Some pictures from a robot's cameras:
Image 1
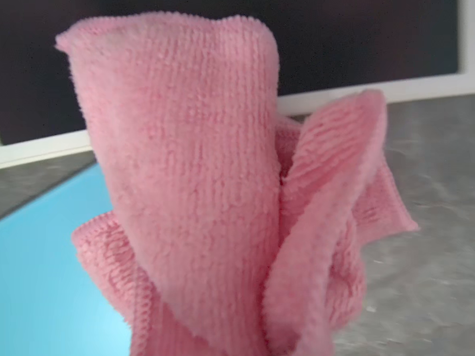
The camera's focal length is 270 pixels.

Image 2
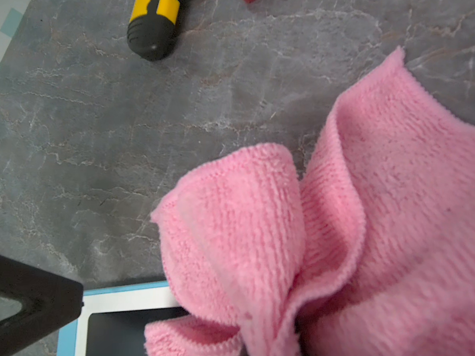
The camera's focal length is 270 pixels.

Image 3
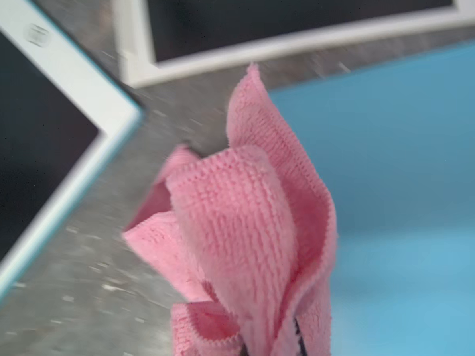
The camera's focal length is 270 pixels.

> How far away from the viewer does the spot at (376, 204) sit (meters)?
Roughly 0.169m
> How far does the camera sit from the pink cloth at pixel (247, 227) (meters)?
Roughly 0.078m
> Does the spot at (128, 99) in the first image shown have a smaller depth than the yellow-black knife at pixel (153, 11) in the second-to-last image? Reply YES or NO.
YES
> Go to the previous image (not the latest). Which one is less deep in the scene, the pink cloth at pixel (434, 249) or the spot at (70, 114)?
The pink cloth at pixel (434, 249)
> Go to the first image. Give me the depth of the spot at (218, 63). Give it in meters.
Roughly 0.087m
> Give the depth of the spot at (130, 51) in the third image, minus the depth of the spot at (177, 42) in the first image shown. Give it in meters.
0.136m
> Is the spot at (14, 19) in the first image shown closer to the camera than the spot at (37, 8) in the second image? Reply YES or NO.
YES
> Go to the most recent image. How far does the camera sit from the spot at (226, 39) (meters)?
Roughly 0.204m
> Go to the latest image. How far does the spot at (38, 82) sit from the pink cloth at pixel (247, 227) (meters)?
Roughly 0.237m
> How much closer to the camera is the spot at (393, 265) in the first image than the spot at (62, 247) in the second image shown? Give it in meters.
0.064m
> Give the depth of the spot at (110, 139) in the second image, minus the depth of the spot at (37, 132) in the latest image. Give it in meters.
-0.041m
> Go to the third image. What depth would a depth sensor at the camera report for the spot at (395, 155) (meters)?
Roughly 0.170m
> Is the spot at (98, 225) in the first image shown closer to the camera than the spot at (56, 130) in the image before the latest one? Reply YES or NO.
YES
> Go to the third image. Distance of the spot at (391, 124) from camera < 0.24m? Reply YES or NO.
YES
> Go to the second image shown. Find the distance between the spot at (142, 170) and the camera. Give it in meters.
Roughly 0.167m
